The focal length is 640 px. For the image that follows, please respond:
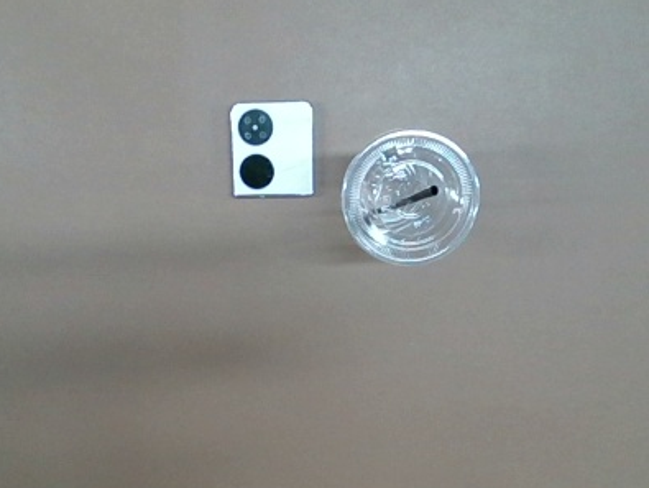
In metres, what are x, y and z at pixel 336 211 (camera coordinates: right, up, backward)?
(0.010, 0.030, -0.611)

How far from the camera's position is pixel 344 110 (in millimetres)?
597

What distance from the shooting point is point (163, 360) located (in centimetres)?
63.2

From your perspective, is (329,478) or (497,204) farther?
(329,478)

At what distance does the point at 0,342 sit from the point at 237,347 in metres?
0.246

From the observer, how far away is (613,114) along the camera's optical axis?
1.958 ft

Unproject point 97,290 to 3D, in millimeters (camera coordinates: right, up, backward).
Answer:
(-227, -46, -621)

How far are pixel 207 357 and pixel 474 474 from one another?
29.9 centimetres

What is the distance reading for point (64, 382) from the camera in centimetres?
63.6

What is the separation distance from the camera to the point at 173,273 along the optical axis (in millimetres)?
619

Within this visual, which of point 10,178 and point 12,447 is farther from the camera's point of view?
point 12,447

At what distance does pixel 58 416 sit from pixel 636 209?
609 millimetres

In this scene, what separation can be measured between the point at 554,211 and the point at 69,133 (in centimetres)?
46.4

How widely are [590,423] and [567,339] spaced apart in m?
0.092

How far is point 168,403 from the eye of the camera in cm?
63.9

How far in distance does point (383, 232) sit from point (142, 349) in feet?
0.983

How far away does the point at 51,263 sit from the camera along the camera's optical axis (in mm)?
617

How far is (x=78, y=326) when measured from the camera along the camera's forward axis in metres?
0.627

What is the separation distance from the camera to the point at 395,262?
0.473 m

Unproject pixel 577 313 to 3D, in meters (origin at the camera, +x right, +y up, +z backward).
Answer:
(0.244, -0.067, -0.625)

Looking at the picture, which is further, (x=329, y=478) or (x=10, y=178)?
(x=329, y=478)
